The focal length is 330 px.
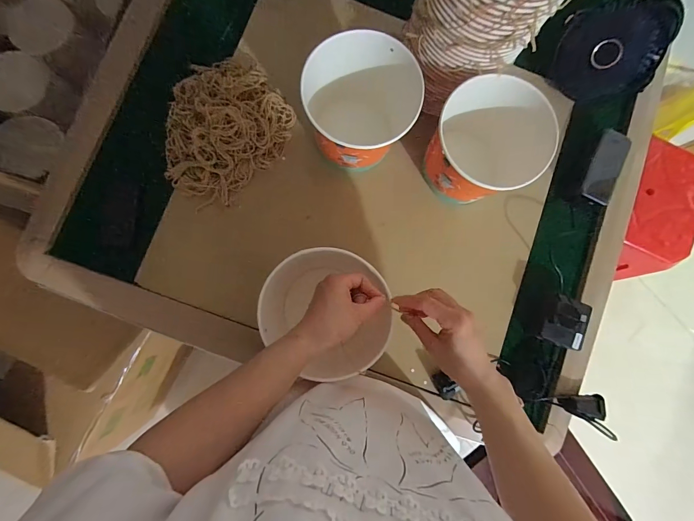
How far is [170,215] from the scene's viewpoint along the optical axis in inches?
20.45

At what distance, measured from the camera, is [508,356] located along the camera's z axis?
556mm

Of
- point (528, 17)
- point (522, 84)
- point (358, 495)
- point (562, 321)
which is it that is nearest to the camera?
point (358, 495)

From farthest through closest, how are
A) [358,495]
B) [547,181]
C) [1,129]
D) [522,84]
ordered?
[1,129]
[547,181]
[522,84]
[358,495]

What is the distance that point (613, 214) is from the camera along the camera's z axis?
0.603 metres

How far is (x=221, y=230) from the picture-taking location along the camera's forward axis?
533 mm

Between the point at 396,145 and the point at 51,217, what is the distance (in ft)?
1.817

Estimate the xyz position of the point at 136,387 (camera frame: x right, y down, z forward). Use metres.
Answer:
(-0.554, 0.334, 0.873)

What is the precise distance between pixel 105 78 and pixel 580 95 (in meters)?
0.786

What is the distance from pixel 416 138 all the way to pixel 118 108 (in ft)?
1.625

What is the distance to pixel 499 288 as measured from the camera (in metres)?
0.567

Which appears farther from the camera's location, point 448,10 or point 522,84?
point 522,84

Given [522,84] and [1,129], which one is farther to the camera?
[1,129]

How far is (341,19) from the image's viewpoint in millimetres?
589

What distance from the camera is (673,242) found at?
0.782m

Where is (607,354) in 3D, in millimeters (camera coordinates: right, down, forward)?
(1407, 505, 1787)

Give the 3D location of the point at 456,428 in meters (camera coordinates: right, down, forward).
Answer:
(0.180, 0.278, 0.547)

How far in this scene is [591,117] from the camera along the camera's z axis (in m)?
0.565

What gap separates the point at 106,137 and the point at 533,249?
29.02 inches

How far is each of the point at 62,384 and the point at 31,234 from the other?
43.8 centimetres

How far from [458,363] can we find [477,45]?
0.389m

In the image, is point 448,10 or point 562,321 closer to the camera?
point 448,10

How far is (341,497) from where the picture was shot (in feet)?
0.731
